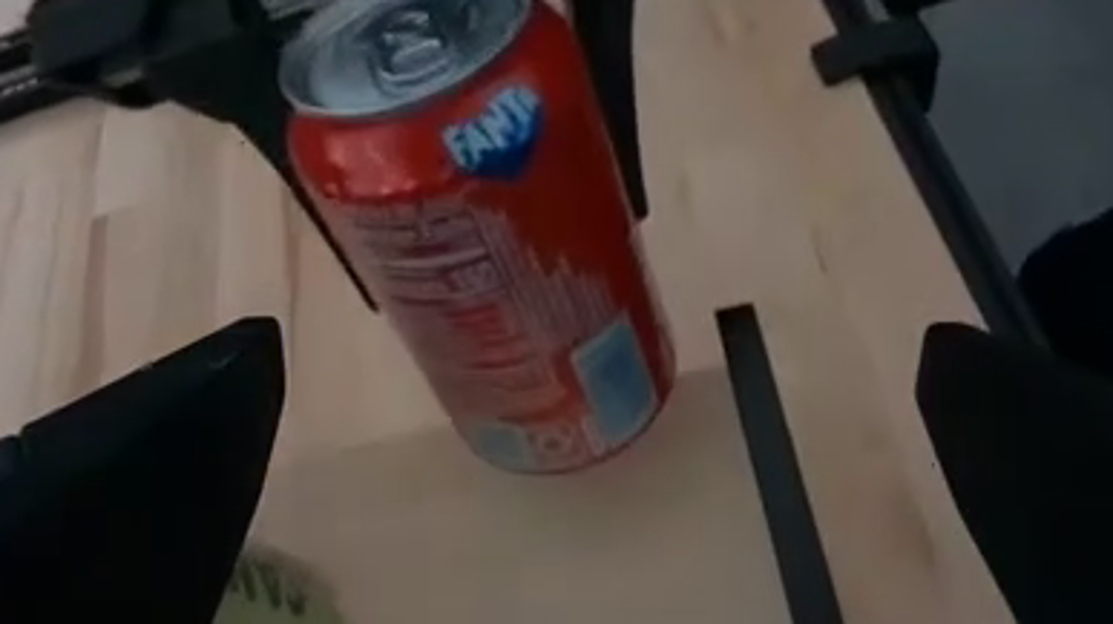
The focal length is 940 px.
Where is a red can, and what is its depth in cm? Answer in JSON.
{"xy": [461, 199], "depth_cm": 18.3}
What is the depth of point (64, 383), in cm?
54.2
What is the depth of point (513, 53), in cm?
18.3
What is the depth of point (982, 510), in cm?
9.6
